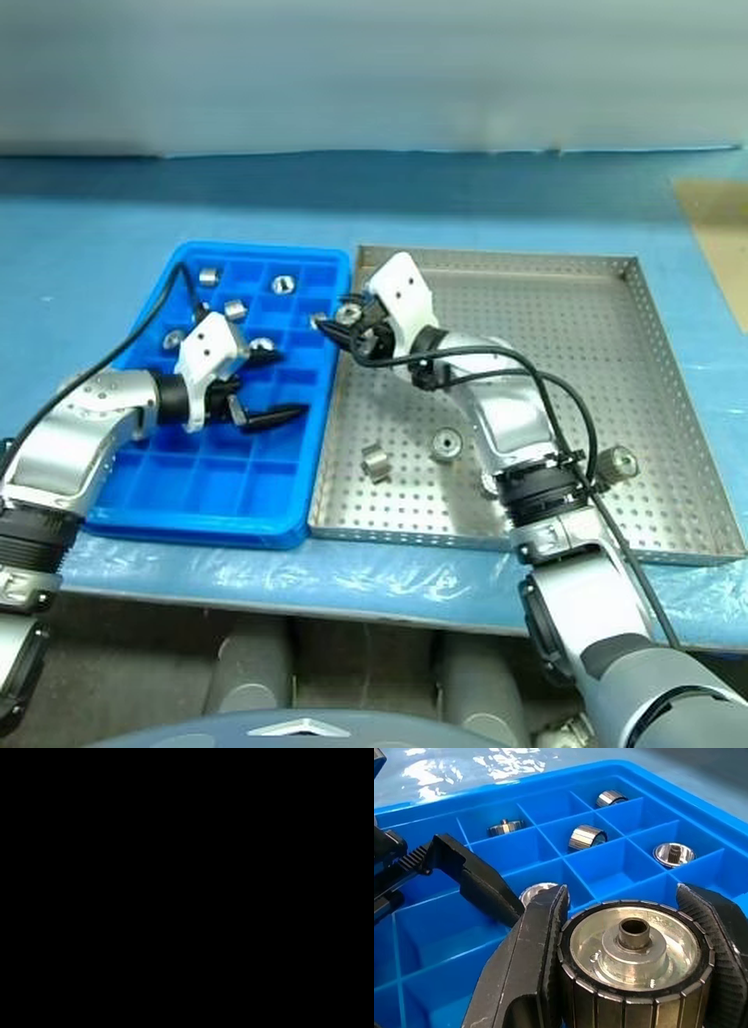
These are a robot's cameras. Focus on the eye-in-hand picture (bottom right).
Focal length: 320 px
What's the grasp width for the ribbed cylinder at (586,837)?
27 mm wide.
Compute the depth of the ribbed cylinder at (586,837) in camera coordinates.
About 247 mm from the camera.
